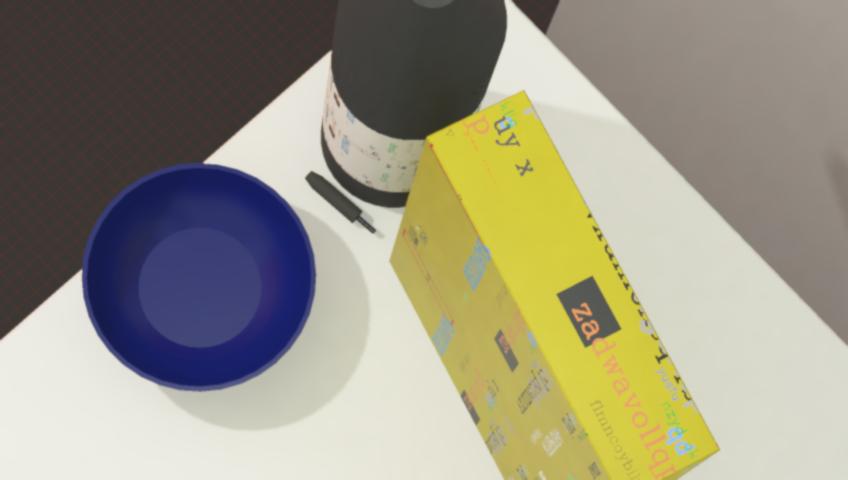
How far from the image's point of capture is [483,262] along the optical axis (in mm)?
1169

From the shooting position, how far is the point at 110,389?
4.602 feet

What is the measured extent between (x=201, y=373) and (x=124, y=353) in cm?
4.7

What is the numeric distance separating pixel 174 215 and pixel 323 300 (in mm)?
102

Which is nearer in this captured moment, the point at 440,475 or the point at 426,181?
the point at 426,181

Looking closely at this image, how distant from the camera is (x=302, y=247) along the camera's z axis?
4.588ft

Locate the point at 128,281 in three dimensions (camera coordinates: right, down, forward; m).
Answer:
(-0.175, 0.025, 1.410)

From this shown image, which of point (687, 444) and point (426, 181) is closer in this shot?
point (687, 444)

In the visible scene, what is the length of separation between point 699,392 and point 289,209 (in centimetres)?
26.9

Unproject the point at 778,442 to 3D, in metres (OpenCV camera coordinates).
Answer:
(0.212, 0.121, 1.427)

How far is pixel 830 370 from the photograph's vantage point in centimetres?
144.0

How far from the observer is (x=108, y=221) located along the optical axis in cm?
139.3

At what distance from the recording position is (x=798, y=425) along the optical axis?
1.431 meters

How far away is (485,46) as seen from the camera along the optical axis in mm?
1208

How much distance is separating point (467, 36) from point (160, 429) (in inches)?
13.63

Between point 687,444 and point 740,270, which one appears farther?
point 740,270

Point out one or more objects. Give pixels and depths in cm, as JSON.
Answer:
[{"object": "plug", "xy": [337, 199], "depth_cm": 142.9}]

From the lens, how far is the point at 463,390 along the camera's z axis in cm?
139.7
